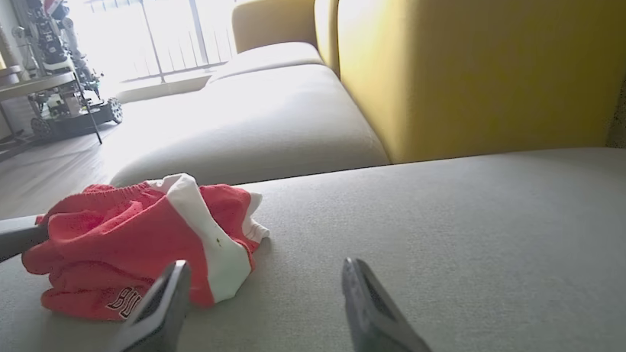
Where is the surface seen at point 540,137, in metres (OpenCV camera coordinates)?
(0.327, -0.053, 0.599)

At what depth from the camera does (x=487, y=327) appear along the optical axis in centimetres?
24.6

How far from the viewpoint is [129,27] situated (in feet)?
11.309

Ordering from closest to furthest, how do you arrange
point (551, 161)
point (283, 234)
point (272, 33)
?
point (283, 234)
point (551, 161)
point (272, 33)

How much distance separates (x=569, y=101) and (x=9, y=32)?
11.953 feet

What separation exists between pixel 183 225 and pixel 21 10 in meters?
3.842

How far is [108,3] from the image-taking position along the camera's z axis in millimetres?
3346

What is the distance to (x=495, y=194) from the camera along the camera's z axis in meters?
0.395

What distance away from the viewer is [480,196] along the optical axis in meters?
0.394

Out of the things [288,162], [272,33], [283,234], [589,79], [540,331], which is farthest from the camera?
[272,33]

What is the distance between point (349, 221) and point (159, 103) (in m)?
3.219

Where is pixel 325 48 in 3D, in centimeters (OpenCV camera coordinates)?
(5.2, -55.8, 174.5)

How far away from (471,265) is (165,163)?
58.2 centimetres

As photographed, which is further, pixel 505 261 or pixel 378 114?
pixel 378 114

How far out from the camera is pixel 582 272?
287 millimetres

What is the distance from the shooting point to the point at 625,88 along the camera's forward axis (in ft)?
1.916

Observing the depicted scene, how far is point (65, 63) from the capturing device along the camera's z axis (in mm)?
2436

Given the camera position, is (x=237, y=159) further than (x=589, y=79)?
Yes

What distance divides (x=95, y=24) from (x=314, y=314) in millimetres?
4032

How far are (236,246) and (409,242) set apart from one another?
14.7 cm

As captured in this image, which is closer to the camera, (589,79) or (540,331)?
(540,331)

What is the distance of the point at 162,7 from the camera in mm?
3414

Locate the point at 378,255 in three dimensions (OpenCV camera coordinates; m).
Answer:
(0.053, 0.065, 0.315)
